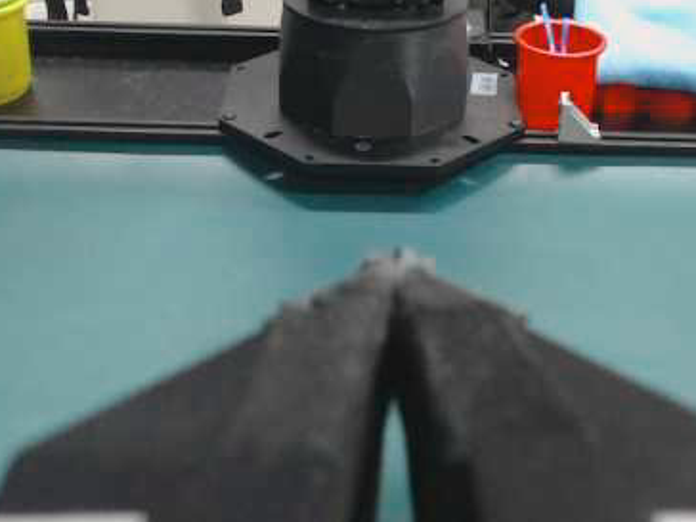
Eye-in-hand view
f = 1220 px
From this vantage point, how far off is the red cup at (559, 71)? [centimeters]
Maybe 85.0 centimeters.

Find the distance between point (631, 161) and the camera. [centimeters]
Roughly 84.8 centimeters.

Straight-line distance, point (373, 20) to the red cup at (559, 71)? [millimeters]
Roughly 163 millimeters.

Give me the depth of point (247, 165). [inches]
The camera is 32.7 inches from point (247, 165).

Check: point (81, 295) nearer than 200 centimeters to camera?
Yes

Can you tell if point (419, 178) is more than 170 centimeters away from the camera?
No

